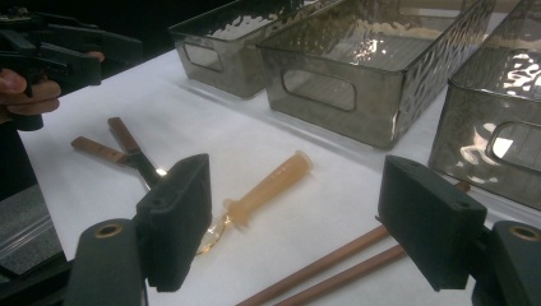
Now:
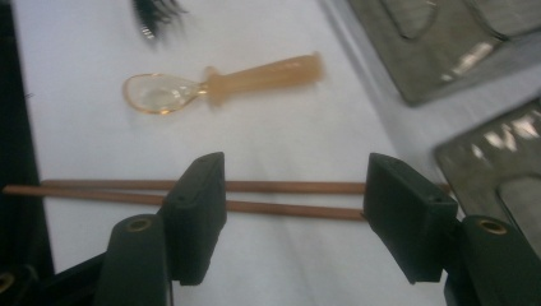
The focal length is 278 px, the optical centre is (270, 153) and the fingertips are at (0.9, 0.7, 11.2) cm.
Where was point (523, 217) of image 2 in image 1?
out of view
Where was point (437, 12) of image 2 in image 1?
[355, 86]
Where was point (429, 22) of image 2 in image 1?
[354, 94]
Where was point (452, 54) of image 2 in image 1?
[382, 105]
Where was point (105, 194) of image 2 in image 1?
out of view
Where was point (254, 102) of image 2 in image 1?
[273, 208]
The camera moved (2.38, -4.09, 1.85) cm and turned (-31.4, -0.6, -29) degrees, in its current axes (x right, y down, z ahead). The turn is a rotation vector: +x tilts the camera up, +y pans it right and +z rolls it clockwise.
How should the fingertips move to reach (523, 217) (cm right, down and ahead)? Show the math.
Same point in image 1: out of view, so can't triangulate
Depth ≈ 14.6 cm
Right of the camera = (x - centre x) · depth / focal length = (523 - 270) · 14.6 / 278 = 13.3 cm
Down from the camera = (y - centre y) · depth / focal length = (217 - 153) · 14.6 / 278 = 3.4 cm
Offset = (right, down, depth) - fingertips = (13.3, 3.4, 14.6) - (0.9, 0.7, 11.2) = (12.4, 2.7, 3.4) cm
Between the fingers? no
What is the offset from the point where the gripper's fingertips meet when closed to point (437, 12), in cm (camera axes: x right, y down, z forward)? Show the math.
Same point in image 1: (355, 86)
Lens distortion: small
Corrected for the turn = (355, 86) rotated by (31.4, 0.6, 29) degrees = (457, -38)
Disparity in y = -38 - 12 = -50 px
Pixels from centre = -38 - 153 = -191 px
Depth = (focal length · move down - pixels from centre · move ahead) / disparity = (278 · (-4.09) - (-191) · 1.85) / (-50) = (-1137.02 - (-353.35)) / (-50) = -783.67 / (-50) = 15.7 cm
Right of the camera ≈ 9.5 cm
Down from the camera ≈ -8.1 cm
Offset = (right, down, depth) - fingertips = (9.5, -8.1, 15.7) - (0.9, 0.7, 11.2) = (8.6, -8.8, 4.5) cm
Between the fingers? no
